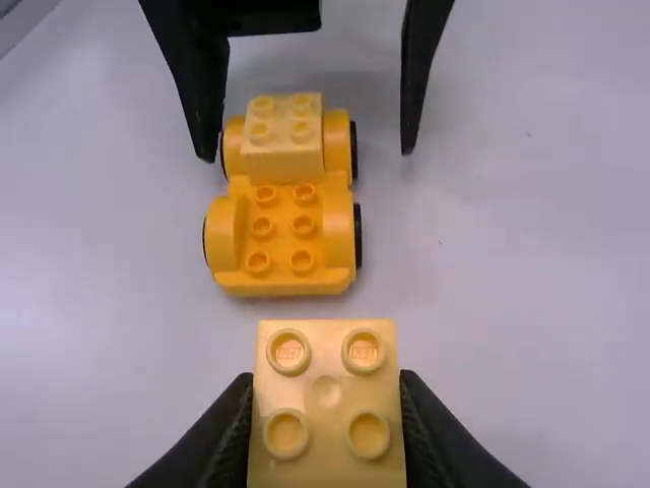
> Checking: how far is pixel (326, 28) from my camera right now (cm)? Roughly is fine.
26
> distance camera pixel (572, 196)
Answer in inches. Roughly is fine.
7
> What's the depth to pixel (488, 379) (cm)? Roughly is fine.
14
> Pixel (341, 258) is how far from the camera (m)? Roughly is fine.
0.14
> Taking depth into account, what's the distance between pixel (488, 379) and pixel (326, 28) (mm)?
236
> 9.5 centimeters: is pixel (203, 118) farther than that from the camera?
yes
